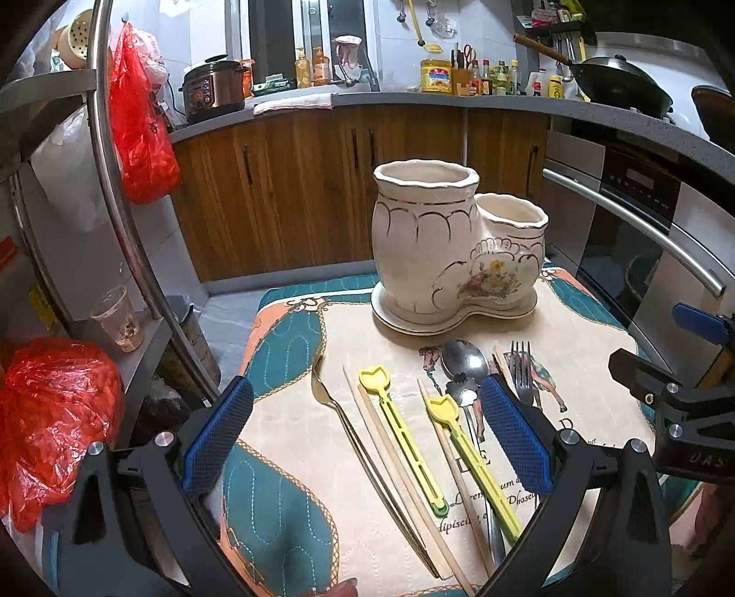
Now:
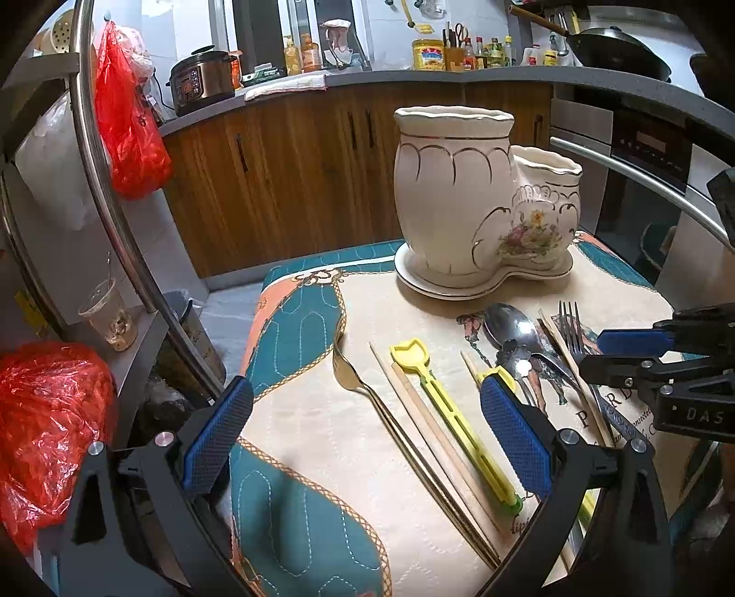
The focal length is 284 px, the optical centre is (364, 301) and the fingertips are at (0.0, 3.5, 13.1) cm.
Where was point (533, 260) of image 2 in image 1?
[494, 301]
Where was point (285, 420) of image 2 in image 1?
[271, 423]
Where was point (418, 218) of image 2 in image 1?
[388, 267]
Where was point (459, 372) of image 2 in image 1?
[414, 396]
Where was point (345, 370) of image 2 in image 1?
[319, 388]
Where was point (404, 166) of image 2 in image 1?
[378, 222]
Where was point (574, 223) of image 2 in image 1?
[535, 270]
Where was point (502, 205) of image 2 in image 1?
[460, 259]
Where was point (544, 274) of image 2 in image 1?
[505, 314]
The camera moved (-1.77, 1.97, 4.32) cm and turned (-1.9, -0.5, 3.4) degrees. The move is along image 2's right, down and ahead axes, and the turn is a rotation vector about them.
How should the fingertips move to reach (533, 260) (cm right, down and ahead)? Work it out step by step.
Same point in image 1: (494, 301)
Lens distortion: too large to triangulate
Estimated depth ~ 21.4 cm
Right of the camera ~ 14.7 cm
Down from the camera ~ -3.6 cm
From the fingertips = (right, down, depth) - fingertips = (14.7, -3.6, 21.4) - (0.0, 3.5, 13.1) = (14.7, -7.1, 8.3) cm
Is that point where the fingertips would close? no
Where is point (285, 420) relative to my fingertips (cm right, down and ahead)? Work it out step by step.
Same point in image 1: (271, 423)
Lens distortion: too large to triangulate
Estimated depth ~ 16.2 cm
Right of the camera ~ -4.9 cm
Down from the camera ~ 7.4 cm
From the fingertips = (right, down, depth) - fingertips = (-4.9, 7.4, 16.2) - (0.0, 3.5, 13.1) = (-4.9, 3.9, 3.1) cm
Is that point where the fingertips would close? no
